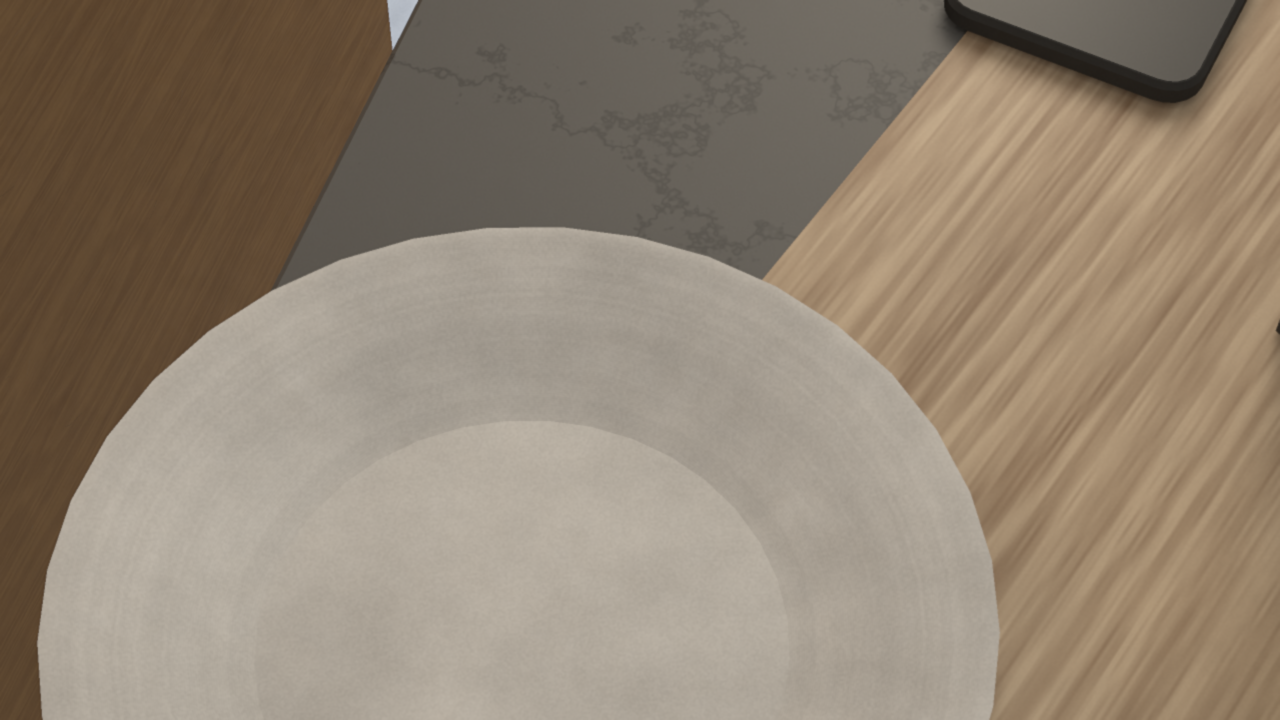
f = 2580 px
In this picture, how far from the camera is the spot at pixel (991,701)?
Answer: 22.9in
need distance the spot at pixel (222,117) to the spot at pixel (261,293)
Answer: 5.7in
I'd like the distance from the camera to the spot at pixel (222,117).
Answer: 47.7in
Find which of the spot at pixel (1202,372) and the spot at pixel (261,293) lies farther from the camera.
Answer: The spot at pixel (261,293)
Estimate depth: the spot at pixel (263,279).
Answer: 52.3in
